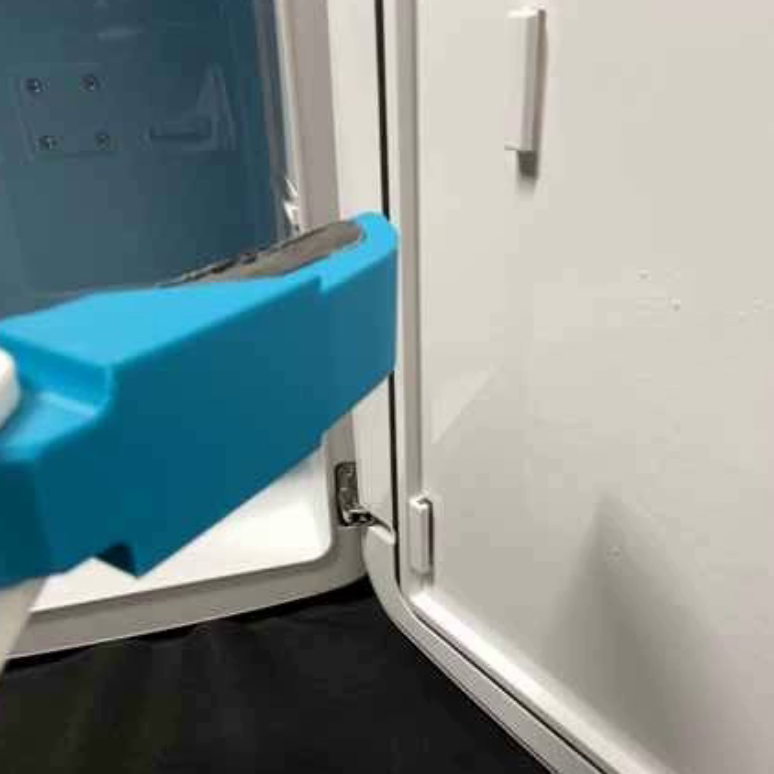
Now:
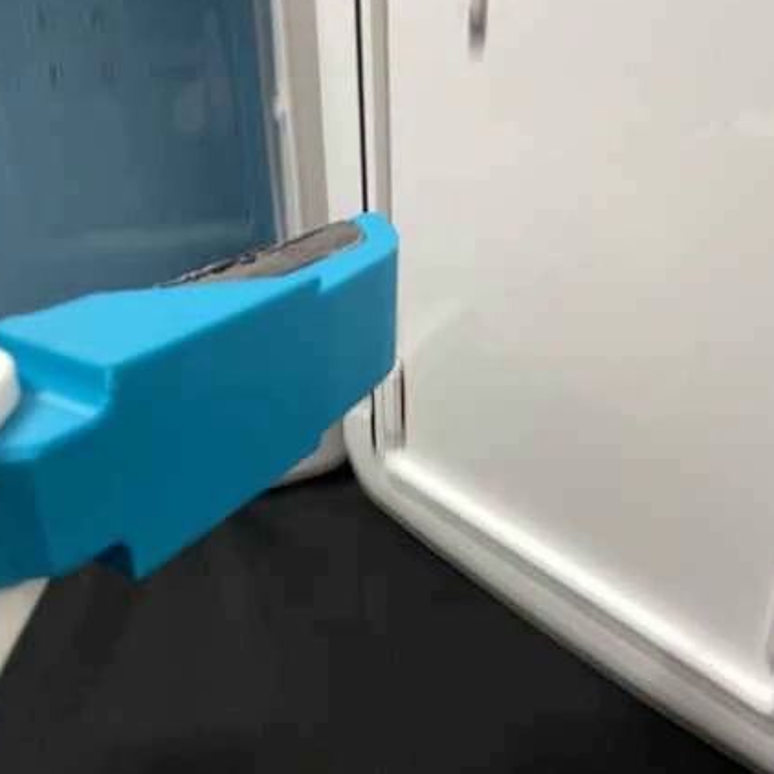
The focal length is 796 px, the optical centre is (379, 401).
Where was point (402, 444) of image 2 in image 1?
[430, 583]
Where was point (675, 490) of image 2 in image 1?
[766, 713]
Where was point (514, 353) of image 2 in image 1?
[565, 517]
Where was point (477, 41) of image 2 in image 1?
[524, 176]
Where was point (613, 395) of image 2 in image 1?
[689, 591]
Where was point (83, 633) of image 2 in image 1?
out of view
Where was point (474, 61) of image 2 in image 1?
[519, 198]
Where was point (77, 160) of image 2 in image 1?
[73, 233]
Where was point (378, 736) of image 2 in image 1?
out of view
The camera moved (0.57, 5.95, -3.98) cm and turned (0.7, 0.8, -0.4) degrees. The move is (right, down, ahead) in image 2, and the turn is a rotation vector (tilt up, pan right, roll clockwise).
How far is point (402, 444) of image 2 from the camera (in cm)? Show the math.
In image 1: (430, 583)
Lens distortion: small
Without the rotation = (430, 583) rotated by (-0.7, -0.8, 0.4) degrees = (418, 593)
Disparity in y = 593 - 444 = 149 px
Pixels from centre = 593 - 401 = 192 px
Depth = (focal length * move down - pixels from centre * move ahead) / disparity = (796 * 5.95 - 192 * (-3.98)) / 149 = (4736.2 - (-764.16)) / 149 = 5500.36 / 149 = 36.9 cm
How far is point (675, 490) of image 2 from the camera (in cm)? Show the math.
In image 1: (766, 713)
Lens distortion: small
Without the rotation = (766, 713) rotated by (-0.7, -0.8, 0.4) degrees = (752, 725)
Disparity in y = 725 - 490 = 235 px
Pixels from centre = 725 - 401 = 324 px
Depth = (focal length * move down - pixels from centre * move ahead) / disparity = (796 * 5.95 - 324 * (-3.98)) / 235 = (4736.2 - (-1289.52)) / 235 = 6025.72 / 235 = 25.6 cm
